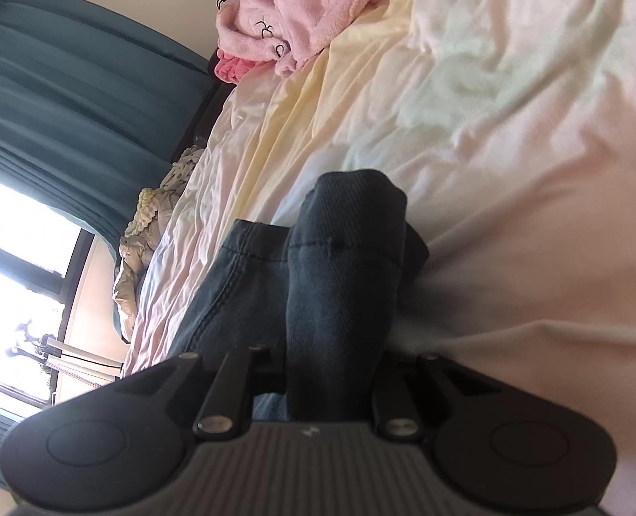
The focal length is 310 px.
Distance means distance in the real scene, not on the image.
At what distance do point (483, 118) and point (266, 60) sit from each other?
51.7 centimetres

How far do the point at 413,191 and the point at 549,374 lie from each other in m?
0.112

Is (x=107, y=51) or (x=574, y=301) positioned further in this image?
(x=107, y=51)

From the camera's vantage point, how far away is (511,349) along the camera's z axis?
0.287ft

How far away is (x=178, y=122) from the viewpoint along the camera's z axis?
4.943 feet

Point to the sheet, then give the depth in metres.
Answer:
[506,164], 0.117 metres

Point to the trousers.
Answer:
[345, 263]

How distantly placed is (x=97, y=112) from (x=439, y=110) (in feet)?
5.732

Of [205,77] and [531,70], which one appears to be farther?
[205,77]

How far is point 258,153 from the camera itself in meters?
0.348

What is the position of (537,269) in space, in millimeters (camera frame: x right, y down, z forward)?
(76, 4, 90)

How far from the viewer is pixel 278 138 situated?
0.332m

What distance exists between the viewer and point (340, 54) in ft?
0.933

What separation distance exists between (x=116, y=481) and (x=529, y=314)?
119mm

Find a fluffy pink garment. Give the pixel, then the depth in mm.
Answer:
(272,25), 439 mm

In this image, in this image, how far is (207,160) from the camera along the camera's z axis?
0.553 metres

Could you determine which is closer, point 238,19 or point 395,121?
point 395,121

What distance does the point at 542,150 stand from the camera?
0.101m

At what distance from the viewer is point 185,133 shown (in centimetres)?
152.9

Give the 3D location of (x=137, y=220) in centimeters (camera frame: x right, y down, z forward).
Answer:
(-70.9, -14.8, 109.5)
